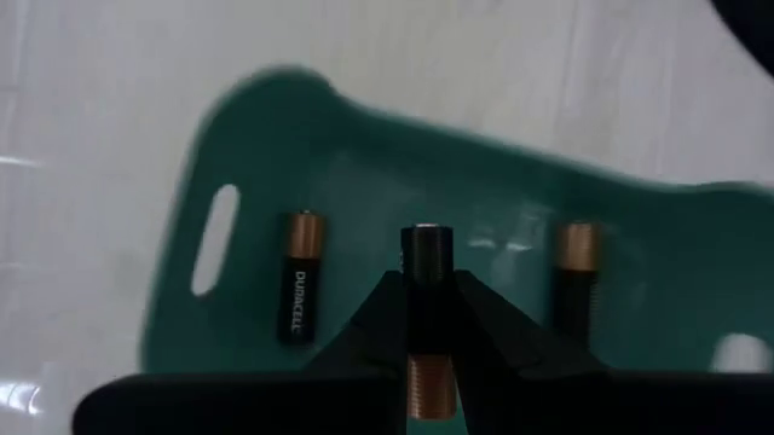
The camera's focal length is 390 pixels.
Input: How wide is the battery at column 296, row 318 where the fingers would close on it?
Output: 0.5 inches.
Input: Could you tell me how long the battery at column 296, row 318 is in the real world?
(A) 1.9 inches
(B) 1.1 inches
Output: (A)
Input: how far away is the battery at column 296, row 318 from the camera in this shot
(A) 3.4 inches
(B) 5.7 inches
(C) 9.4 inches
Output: (B)
